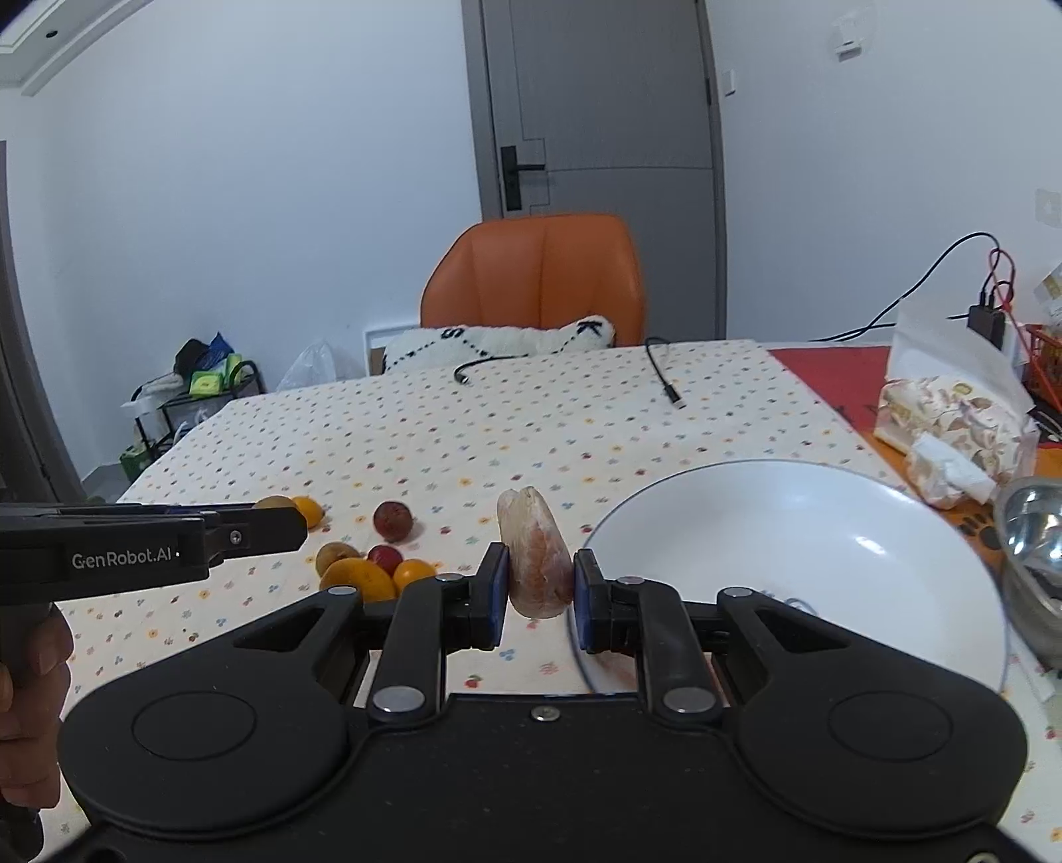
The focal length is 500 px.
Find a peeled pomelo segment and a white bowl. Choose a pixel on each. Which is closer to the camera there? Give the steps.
Peeled pomelo segment: at (535, 559), depth ≈ 12.1 cm
White bowl: at (797, 531), depth ≈ 24.8 cm
Compare the depths: 12.1 < 24.8
Closer to the camera: peeled pomelo segment
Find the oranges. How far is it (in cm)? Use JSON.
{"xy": [362, 575], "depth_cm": 22.2}
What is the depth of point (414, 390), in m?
0.540
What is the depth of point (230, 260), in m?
1.562
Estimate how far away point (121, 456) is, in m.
1.641
